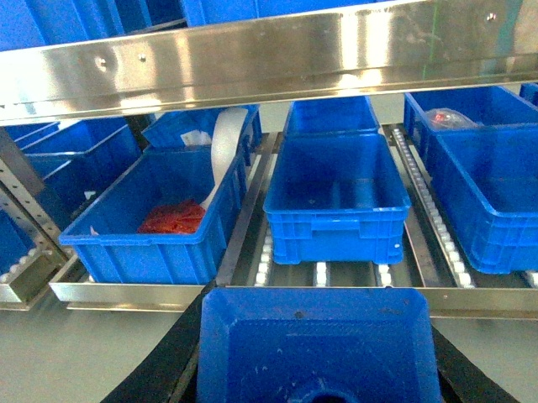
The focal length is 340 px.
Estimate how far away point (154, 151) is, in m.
1.17
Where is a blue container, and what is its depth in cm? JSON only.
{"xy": [299, 344], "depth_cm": 6.4}
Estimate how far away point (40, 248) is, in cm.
98.8
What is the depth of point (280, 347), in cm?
6.3
